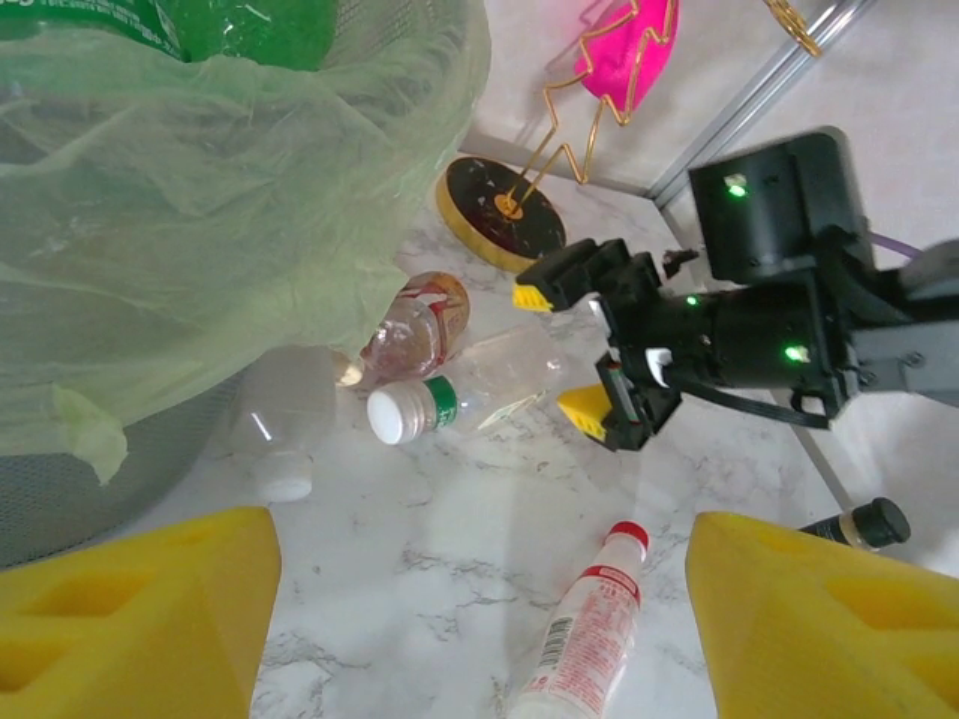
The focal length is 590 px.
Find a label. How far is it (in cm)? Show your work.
Location: (585, 647)
Edge pixels: (552, 624), (624, 651)
Apparent size = √((624 − 552)² + (651 − 624)²) = 77 px
Real size ≈ 4.5 cm
Depth = focal length × real size ÷ apparent size = 590 × 4.5 ÷ 77 = 34.5 cm
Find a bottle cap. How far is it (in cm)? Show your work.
Location: (880, 523)
Edge pixels: (860, 535), (903, 514)
Apparent size = √((903 − 860)² + (535 − 514)²) = 48 px
Real size ≈ 4.1 cm
Depth = focal length × real size ÷ apparent size = 590 × 4.1 ÷ 48 = 50.4 cm
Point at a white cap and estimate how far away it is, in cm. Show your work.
Location: (400, 408)
Edge pixels: (370, 422), (434, 401)
Apparent size = √((434 − 370)² + (422 − 401)²) = 67 px
Real size ≈ 4.5 cm
Depth = focal length × real size ÷ apparent size = 590 × 4.5 ÷ 67 = 39.6 cm
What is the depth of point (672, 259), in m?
0.415
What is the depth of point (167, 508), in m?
0.319
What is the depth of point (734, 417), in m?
0.666
